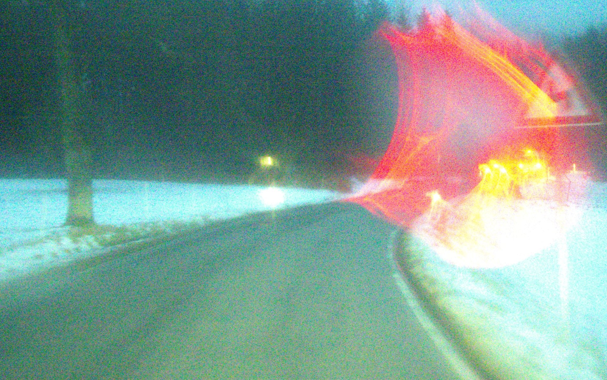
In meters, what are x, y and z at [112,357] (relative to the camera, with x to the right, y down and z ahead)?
(-1.61, 1.40, 9.21)

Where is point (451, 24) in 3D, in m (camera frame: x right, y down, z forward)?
(1.37, -1.51, 10.03)

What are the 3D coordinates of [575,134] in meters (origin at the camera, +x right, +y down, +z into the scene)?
(2.46, -0.50, 9.88)

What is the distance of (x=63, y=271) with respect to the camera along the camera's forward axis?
1808 cm

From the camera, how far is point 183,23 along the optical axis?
30807mm

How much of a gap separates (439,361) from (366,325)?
183 centimetres

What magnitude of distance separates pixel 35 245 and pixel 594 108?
51.6 feet

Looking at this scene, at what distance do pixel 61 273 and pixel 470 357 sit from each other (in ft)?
32.7

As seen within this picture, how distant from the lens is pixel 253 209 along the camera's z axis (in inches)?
1808

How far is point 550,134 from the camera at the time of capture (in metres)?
9.96

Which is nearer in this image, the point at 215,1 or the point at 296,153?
the point at 215,1

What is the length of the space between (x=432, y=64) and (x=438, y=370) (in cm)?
281

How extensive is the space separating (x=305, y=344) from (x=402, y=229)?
1.39 metres

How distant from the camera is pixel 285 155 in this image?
46.2 metres

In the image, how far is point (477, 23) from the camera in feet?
32.8

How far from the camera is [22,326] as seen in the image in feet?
37.9

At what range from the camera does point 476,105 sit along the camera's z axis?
9980mm

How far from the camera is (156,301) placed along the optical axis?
12866 millimetres

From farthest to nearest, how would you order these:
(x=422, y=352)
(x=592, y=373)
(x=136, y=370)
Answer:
(x=422, y=352)
(x=592, y=373)
(x=136, y=370)

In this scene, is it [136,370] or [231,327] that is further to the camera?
[231,327]

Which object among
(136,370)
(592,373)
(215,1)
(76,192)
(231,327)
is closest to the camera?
(136,370)

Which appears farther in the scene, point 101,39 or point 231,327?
point 101,39

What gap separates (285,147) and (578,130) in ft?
120
